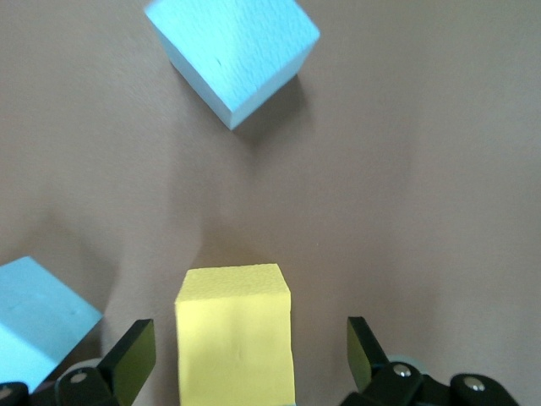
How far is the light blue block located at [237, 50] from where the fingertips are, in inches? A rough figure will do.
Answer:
5 inches
